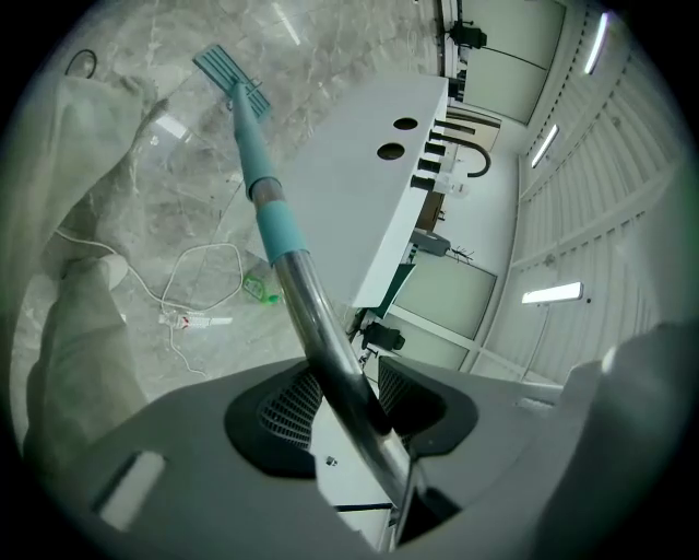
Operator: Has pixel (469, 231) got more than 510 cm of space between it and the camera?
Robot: no
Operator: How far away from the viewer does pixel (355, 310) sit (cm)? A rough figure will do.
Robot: 308
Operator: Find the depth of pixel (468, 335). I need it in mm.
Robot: 3168
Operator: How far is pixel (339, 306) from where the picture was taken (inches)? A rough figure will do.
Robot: 88
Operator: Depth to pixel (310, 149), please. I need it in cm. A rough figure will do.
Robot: 67
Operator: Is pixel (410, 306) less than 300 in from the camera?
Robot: yes
